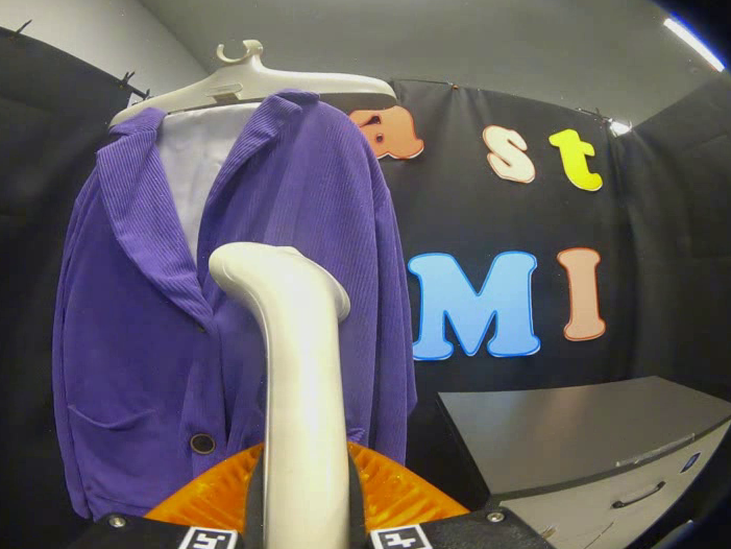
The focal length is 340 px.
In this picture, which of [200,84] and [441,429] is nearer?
[200,84]

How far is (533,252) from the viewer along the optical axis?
2.864 ft

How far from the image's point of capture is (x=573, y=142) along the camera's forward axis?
3.189 ft

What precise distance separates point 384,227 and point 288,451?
0.24 metres

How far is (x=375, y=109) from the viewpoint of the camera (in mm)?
381

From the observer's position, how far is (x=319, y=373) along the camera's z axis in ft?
0.41

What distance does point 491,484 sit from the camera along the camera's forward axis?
24.3cm

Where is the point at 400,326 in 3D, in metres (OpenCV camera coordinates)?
(0.032, 0.051, 0.296)

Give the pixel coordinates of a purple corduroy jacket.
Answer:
[210,325]

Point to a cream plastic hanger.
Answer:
[241, 85]

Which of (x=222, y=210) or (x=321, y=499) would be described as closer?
(x=321, y=499)

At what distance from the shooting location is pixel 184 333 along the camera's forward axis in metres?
0.25

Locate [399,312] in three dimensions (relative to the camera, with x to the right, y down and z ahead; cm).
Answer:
(3.1, 3.8, 29.8)

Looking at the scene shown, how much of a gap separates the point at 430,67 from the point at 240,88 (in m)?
2.93

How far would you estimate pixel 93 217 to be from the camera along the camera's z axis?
0.27m

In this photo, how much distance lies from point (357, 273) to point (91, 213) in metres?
0.28

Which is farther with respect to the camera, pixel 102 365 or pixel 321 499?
pixel 102 365

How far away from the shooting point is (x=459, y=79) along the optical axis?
261.0 centimetres

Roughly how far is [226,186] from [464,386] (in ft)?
2.47

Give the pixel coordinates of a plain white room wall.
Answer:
[84,12]
